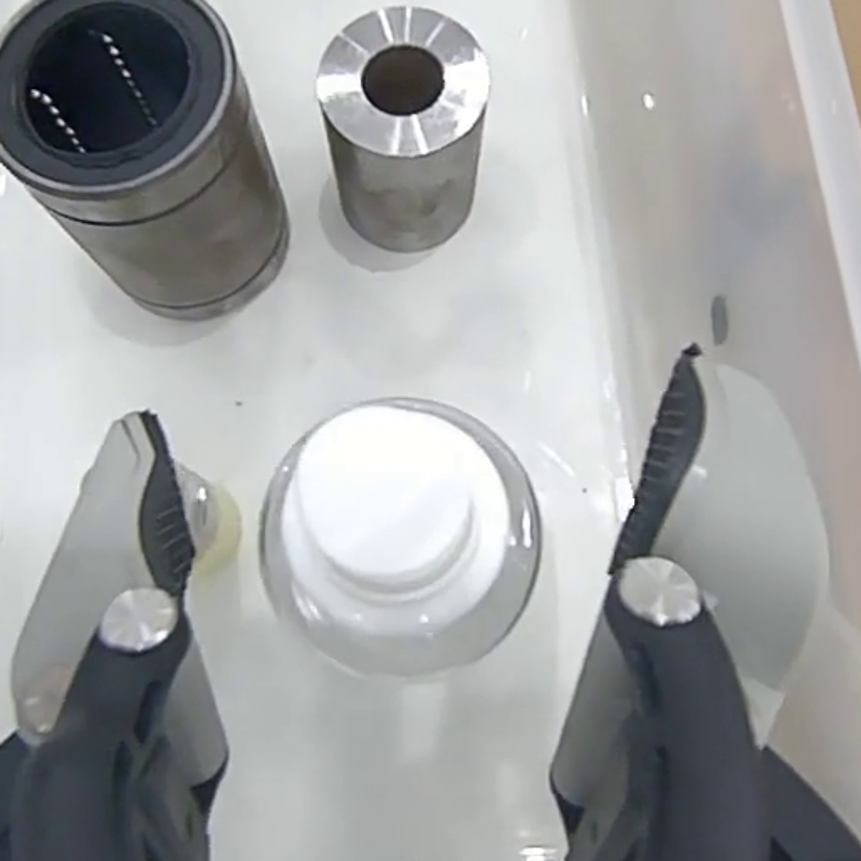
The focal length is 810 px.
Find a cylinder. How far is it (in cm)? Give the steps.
Pixel: (113, 84)
Edge pixels: (30, 5), (279, 269)
Size in the image = sqrt((279 - 30)^2 + (269 - 5)^2) = 363 px
Real size ≈ 7.9 cm
Distance from the camera = focal length * real size / size in the image = 810 * 7.9 / 363 = 17.6 cm
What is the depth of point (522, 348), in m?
0.22
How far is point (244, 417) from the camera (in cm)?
21.3
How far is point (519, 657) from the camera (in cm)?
19.9
